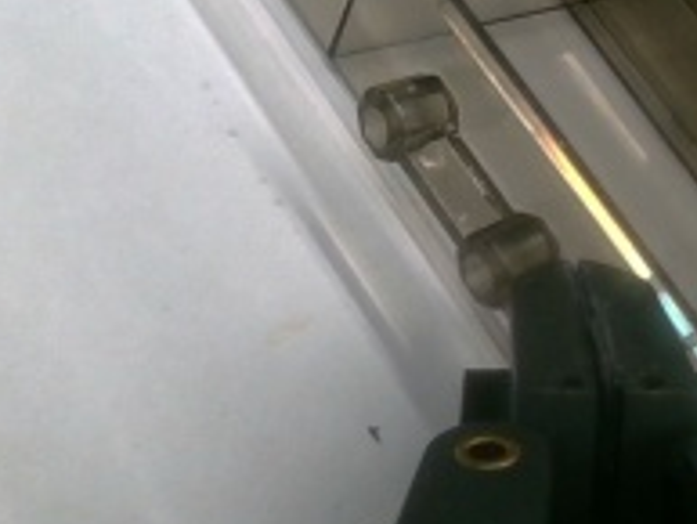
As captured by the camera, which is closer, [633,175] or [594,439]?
[594,439]

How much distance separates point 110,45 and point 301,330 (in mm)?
52

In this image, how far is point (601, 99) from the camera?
0.156 meters

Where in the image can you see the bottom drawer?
[615, 236]

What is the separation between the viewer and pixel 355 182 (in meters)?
0.125

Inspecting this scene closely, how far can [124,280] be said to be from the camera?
0.354 ft

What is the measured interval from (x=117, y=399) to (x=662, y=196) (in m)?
0.105

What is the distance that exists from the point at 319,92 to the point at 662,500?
0.277 feet

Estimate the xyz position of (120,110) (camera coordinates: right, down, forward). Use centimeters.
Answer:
(-3.1, -2.1, 12.1)

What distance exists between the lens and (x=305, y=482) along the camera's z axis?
100 millimetres

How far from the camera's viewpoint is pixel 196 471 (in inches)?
3.85

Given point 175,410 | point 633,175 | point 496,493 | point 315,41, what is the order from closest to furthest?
point 496,493 < point 175,410 < point 315,41 < point 633,175

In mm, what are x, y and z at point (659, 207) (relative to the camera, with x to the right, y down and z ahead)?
(60, -11, 145)

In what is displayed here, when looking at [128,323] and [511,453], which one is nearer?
[511,453]

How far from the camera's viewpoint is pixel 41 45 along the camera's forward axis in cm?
12.3

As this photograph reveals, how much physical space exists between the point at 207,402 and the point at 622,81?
11.0cm

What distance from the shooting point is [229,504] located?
3.81 inches

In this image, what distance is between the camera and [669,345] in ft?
0.258
